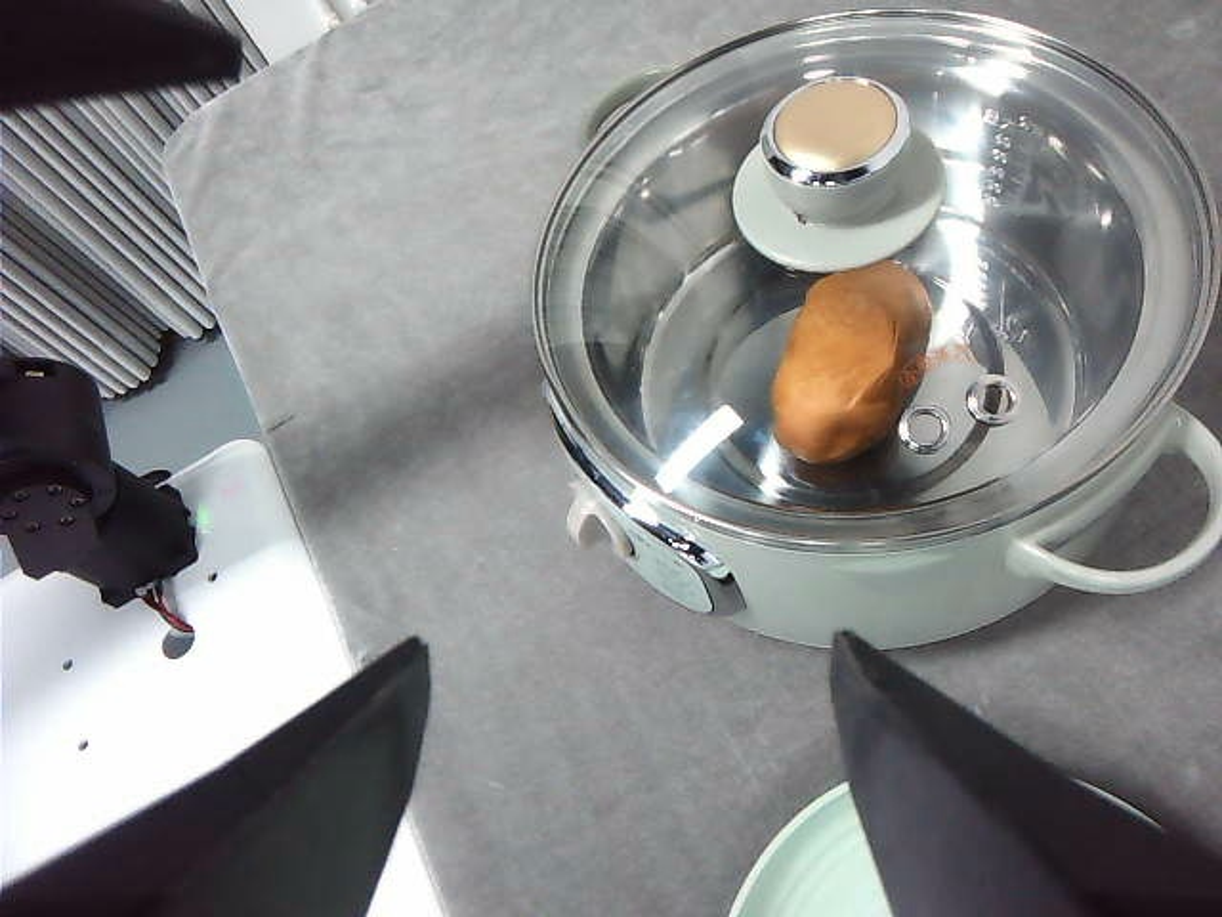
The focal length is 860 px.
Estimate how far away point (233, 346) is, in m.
0.560
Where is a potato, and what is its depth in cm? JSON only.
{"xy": [850, 367], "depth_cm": 33.4}
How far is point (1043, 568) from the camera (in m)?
0.272
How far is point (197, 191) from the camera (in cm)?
63.8
